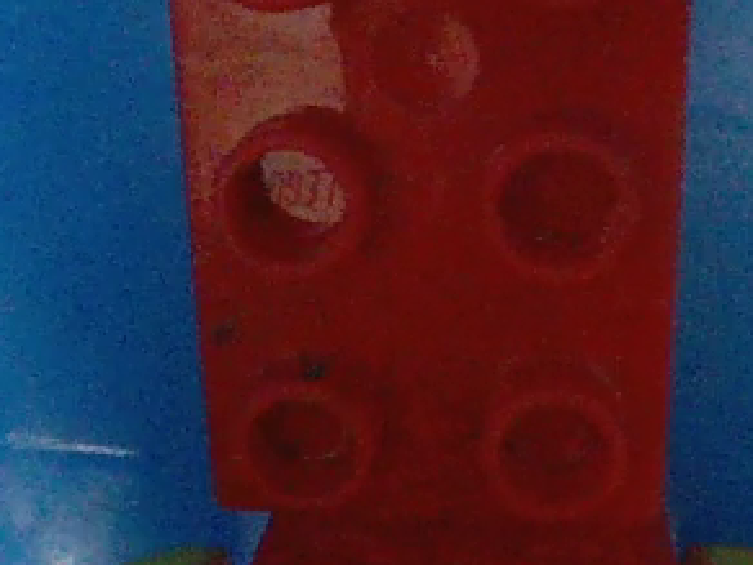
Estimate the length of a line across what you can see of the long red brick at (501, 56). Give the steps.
Real size ≈ 3.2 cm
Edge pixels: (176, 56), (684, 56)
Apparent size = 684 − 176 = 508 px
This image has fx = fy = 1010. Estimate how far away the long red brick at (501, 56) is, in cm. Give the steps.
Depth = focal length × real size / apparent size = 1010 × 3.2 / 508 = 6.4 cm
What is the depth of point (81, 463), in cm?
9.4
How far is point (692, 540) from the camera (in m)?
0.092
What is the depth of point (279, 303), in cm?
6.8
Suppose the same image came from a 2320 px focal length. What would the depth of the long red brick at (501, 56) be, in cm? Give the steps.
Depth = focal length × real size / apparent size = 2320 × 3.2 / 508 = 14.6 cm
